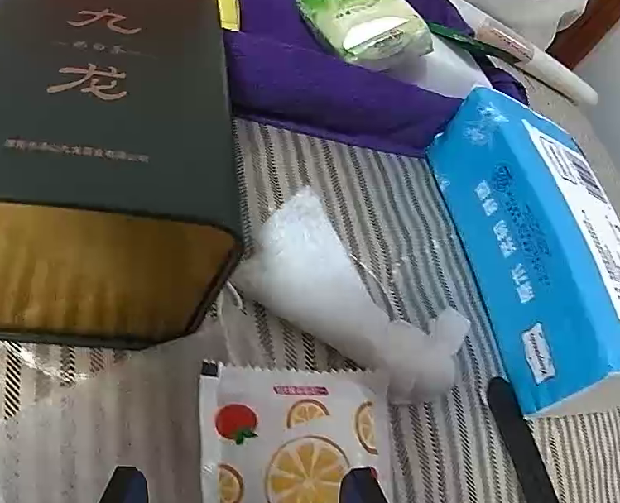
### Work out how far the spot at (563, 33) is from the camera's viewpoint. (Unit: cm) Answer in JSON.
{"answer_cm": 69.2}

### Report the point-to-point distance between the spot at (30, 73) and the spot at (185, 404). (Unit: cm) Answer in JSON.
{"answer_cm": 10.1}

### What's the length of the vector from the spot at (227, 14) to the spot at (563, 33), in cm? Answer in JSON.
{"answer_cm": 68.6}

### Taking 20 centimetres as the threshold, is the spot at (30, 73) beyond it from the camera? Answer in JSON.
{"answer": false}

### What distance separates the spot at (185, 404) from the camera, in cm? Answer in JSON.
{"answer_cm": 14.0}

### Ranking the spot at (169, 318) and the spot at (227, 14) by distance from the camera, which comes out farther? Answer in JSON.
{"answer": "spot at (227, 14)"}

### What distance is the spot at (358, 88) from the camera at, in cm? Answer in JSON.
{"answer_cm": 22.9}

